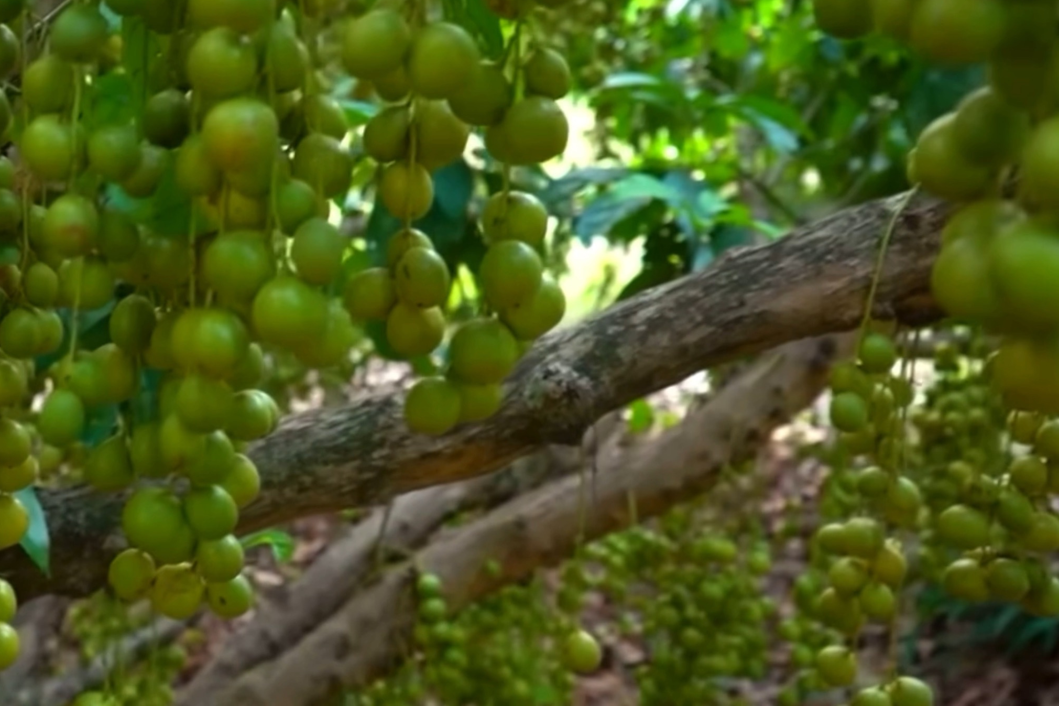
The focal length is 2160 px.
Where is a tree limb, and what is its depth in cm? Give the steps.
Pixel: (557, 380)
Opposite edges: (15, 579), (940, 228)
Size in the image = √((940 − 15)² + (579 − 228)²) = 989 px
Physical size ≈ 47.4 cm
Distance from the camera = focal length × physical size ÷ size in the image = 2160 × 47.4 ÷ 989 = 103.5 cm
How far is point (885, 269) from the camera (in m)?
0.962
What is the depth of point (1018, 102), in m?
0.528
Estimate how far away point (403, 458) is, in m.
1.087
